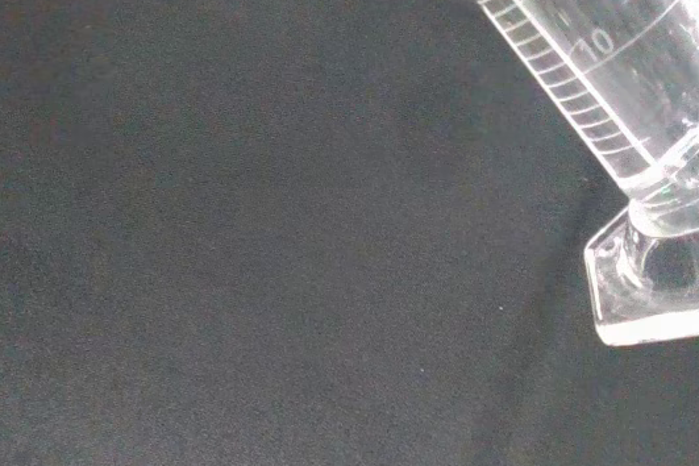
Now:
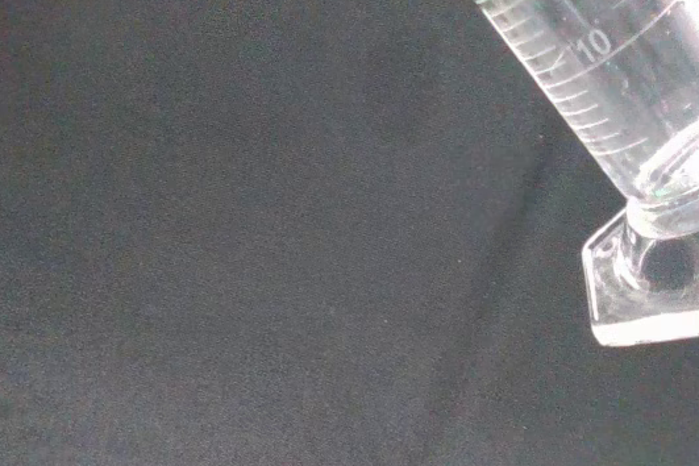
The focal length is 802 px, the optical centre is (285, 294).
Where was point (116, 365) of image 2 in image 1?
[139, 411]
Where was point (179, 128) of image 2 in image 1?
[208, 168]
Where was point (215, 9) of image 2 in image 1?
[245, 51]
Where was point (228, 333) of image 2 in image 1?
[255, 380]
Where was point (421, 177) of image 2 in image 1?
[459, 219]
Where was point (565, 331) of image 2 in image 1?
[617, 384]
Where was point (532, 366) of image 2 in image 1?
[582, 422]
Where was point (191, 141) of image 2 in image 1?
[220, 182]
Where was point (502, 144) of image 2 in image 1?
[544, 186]
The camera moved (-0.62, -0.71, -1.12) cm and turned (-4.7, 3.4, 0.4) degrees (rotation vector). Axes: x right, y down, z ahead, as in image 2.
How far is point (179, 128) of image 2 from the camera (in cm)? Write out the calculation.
Same point in image 1: (208, 168)
Lens distortion: small
With the camera's turn undone = (208, 168) rotated by (4.7, -3.4, -0.4) degrees = (157, 99)
Shift in y = 99 − 128 = -29 px
Pixels from centre = 99 − 294 = -195 px
Depth = (focal length × move down − pixels from centre × move ahead) / shift = (802 × (-0.71) − (-195) × (-1.12)) / (-29) = (-569.42 − 218.4) / (-29) = -787.82 / (-29) = 27.2 cm
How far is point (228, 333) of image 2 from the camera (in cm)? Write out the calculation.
Same point in image 1: (255, 380)
Lens distortion: small
With the camera's turn undone = (255, 380) rotated by (4.7, -3.4, -0.4) degrees = (208, 314)
Shift in x = 208 − 228 = -20 px
Pixels from centre = 208 − 285 = -77 px
Depth = (focal length × move right − pixels from centre × move ahead) / shift = (802 × (-0.62) − (-77) × (-1.12)) / (-20) = (-497.24 − 86.24) / (-20) = -583.48 / (-20) = 29.2 cm
